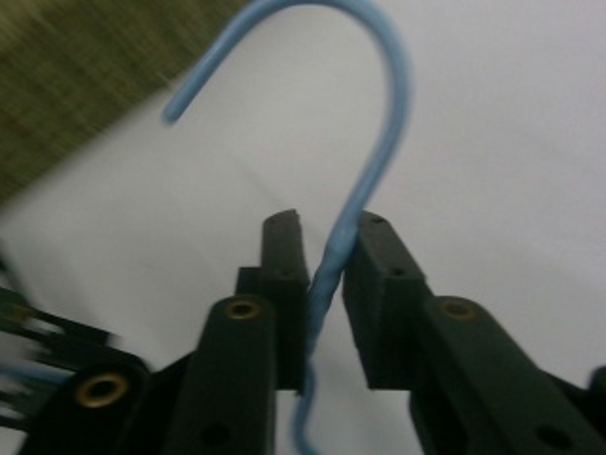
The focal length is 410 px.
1. pixel 463,336 vs pixel 110,143, which is further away
pixel 110,143
2. How far does pixel 550,353 lie from the point of view of this shot? Roughly is fine.
15 centimetres
3. What's the z-distance of pixel 296,347 from the camera? Roughly is fine.
8 centimetres
4. What distance is pixel 546,192 from the camera at? Roughly is fine.
17 centimetres
5. Give an estimate of the distance between pixel 93,93 and pixel 296,347. Roughly is fine.
20 centimetres
6. What depth does the camera see pixel 93,93 at? Roughly is fine.
21 centimetres
7. What depth does the camera see pixel 485,25 at? Roughly is fine.
22 centimetres
8. How far from pixel 110,143 is pixel 485,25? Roughly is fine.
22 centimetres
